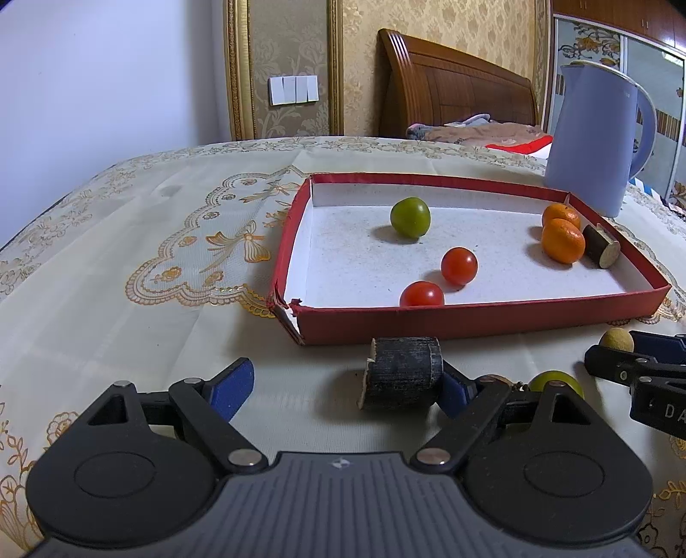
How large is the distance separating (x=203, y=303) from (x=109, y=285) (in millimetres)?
103

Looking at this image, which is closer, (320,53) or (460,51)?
(320,53)

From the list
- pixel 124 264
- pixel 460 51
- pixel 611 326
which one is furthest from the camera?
pixel 460 51

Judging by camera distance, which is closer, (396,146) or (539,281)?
(539,281)

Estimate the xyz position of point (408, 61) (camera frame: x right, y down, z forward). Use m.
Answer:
(0.271, -0.882, 1.017)

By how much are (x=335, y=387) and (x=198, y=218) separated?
9.66 inches

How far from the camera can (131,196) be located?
382 mm

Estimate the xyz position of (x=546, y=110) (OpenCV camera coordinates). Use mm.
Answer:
(2023, -1709, 2314)

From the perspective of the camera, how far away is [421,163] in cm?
46.2

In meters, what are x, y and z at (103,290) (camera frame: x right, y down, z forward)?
(-0.196, 0.004, 0.213)

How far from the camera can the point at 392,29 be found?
988 mm

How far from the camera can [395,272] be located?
9.07 inches

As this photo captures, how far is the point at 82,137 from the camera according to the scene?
1.856 feet

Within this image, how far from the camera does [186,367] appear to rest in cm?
15.9

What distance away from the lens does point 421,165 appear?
45.2 cm

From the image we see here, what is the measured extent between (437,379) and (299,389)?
6.8 centimetres

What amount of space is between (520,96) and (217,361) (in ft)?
8.117

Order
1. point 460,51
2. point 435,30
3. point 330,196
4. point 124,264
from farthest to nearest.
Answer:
point 460,51 > point 435,30 > point 330,196 > point 124,264

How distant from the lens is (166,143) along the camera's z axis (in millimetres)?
758

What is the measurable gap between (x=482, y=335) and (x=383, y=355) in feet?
0.266

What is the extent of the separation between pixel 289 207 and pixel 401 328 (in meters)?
0.205

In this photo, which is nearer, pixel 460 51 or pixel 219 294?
pixel 219 294

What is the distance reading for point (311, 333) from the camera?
16.1 cm
